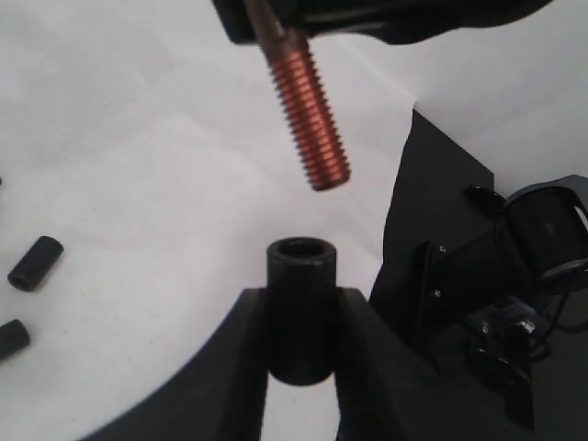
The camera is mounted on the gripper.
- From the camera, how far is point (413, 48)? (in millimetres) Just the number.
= 670
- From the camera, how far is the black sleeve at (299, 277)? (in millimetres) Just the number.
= 105
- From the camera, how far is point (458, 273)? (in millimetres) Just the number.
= 456
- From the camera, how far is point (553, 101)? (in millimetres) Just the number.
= 633
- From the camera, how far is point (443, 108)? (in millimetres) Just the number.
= 703
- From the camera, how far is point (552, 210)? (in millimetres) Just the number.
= 385
